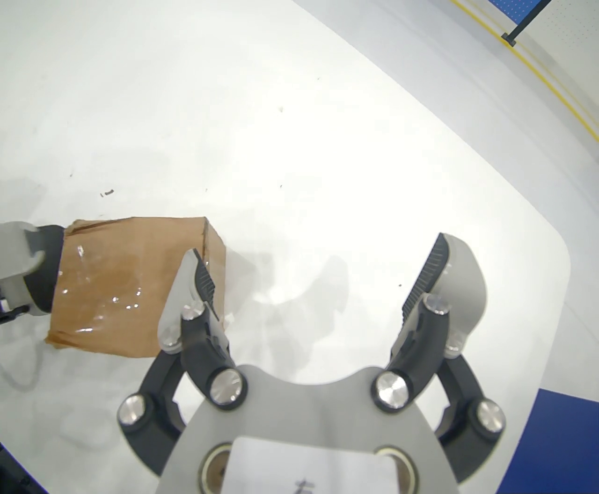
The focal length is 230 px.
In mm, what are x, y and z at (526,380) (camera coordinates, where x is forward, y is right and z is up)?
(262, 268, -185)

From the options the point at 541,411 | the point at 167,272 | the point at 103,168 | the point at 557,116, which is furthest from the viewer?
the point at 557,116

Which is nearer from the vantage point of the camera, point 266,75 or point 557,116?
point 266,75

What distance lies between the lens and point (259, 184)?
9.72 inches

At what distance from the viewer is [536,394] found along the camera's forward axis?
0.259 meters

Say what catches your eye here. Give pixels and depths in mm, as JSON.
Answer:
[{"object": "carton", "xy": [131, 280], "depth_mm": 114}, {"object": "white table", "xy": [328, 141], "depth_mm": 287}]

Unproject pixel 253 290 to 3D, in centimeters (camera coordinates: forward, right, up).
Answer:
(21.5, -5.5, -5.4)

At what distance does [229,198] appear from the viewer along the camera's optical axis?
0.234 m

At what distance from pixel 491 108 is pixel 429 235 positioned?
189.9cm

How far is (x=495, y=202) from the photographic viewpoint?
333 millimetres

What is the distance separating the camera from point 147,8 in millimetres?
275

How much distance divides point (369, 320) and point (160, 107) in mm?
333

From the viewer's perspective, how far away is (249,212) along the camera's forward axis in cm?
23.5

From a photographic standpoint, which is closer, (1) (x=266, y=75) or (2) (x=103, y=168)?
(2) (x=103, y=168)

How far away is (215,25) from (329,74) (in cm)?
17.7

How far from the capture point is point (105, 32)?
250mm

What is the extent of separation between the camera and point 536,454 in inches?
9.06
